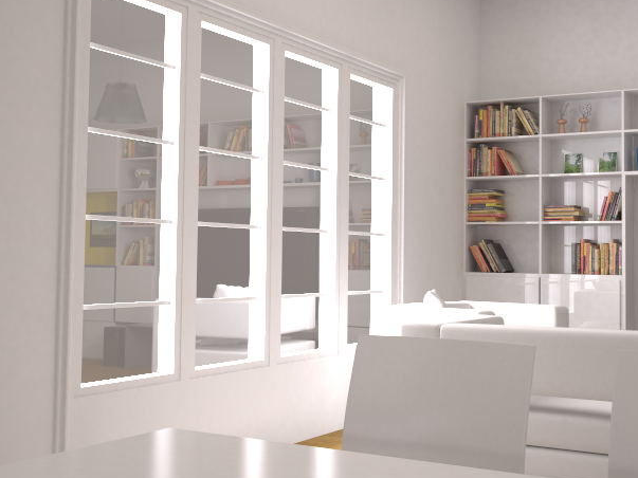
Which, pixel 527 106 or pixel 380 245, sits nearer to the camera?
pixel 380 245

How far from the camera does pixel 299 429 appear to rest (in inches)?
227

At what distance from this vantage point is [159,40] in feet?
15.5

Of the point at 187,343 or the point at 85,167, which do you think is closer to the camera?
the point at 85,167

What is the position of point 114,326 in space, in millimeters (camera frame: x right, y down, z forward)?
(-966, 412, 4476)

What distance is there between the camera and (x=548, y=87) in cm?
801

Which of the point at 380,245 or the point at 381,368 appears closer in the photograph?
the point at 381,368

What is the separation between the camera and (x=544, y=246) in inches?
303

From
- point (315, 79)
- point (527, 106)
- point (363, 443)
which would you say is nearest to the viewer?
point (363, 443)

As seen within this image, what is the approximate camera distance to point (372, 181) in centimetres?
669

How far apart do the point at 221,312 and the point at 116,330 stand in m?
0.82

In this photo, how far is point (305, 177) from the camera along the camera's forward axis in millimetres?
5916

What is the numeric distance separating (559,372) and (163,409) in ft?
6.64

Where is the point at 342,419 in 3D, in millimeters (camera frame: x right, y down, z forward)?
(154, 1187, 6218)

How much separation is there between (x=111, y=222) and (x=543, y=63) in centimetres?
484

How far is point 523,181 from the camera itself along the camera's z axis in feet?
26.3

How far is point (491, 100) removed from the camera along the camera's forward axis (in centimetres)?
789

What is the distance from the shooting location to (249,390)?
17.5 feet

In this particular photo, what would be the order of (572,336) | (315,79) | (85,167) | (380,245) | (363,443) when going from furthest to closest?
(380,245) → (315,79) → (85,167) → (572,336) → (363,443)

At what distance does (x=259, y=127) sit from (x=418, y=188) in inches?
81.7

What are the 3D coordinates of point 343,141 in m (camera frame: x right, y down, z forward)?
(0.16, -0.65, 6.23)

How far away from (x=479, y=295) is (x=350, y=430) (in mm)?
5672

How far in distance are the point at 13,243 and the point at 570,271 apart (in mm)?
5145
